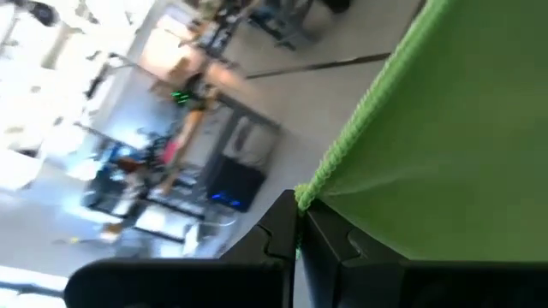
Could you check if pixel [26, 78] is closer to the camera than 7.6 m? Write 1 for yes and 0 for no.
1
I need to know: is pixel [168, 163] over 1 m from the camera? Write 1 for yes and 0 for no.
1
How far does the camera sit from pixel [149, 68] (m)?
It's about 3.47 m away.
Where along the depth axis is pixel [269, 103], counting from the camera (m)?
3.55 m from the camera.
Could you tell me how far apart pixel [269, 103] and pixel [73, 142] really are (m)?
They're about 2.47 m apart.
How far is pixel [293, 65] located from pixel [54, 38] (m)?
Looks like 2.79 m.
How far away from the viewer does pixel [293, 65] sit (m)?
3.51 m or so.
